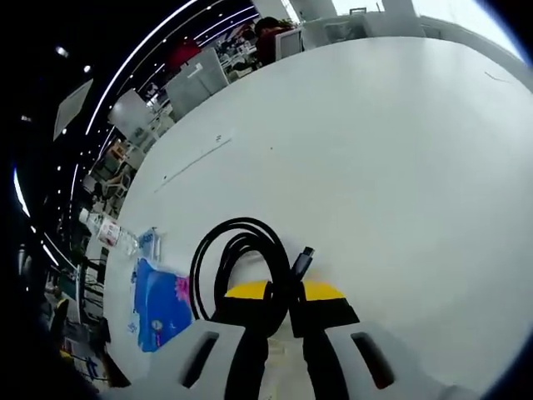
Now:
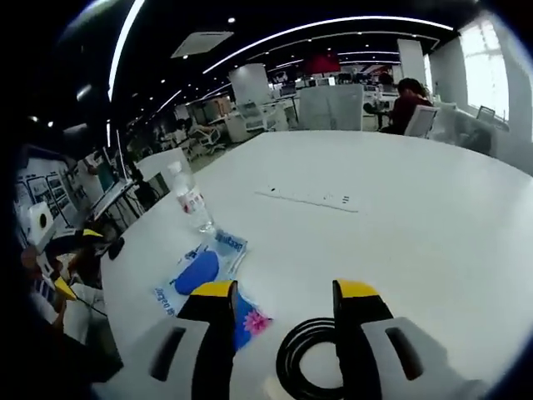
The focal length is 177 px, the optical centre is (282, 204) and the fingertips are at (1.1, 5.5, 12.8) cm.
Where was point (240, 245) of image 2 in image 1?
[151, 234]
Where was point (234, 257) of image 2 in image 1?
[152, 248]
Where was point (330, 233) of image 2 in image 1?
[214, 171]
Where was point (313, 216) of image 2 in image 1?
[198, 169]
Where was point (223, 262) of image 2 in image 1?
[150, 259]
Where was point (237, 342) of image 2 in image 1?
[180, 310]
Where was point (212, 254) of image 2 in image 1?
[143, 261]
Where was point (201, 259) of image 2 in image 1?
[138, 272]
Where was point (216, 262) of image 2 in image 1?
[147, 264]
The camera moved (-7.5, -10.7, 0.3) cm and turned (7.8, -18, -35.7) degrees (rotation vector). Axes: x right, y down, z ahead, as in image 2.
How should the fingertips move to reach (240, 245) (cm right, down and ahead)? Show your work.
Match in image 1: (151, 234)
Lens distortion: too large to triangulate
Depth ≈ 31.6 cm
Right of the camera ≈ -7.8 cm
Down from the camera ≈ 7.7 cm
Offset = (right, down, depth) - fingertips = (-7.8, 7.7, 31.6) - (1.1, 5.5, 12.8) = (-8.9, 2.2, 18.8) cm
If I closed now, would that point be between the fingertips? no
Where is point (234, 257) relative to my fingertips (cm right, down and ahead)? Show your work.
Match in image 1: (152, 248)
Lens distortion: too large to triangulate
Depth ≈ 30.2 cm
Right of the camera ≈ -8.7 cm
Down from the camera ≈ 9.8 cm
Offset = (right, down, depth) - fingertips = (-8.7, 9.8, 30.2) - (1.1, 5.5, 12.8) = (-9.8, 4.3, 17.4) cm
If I closed now, would that point be between the fingertips? no
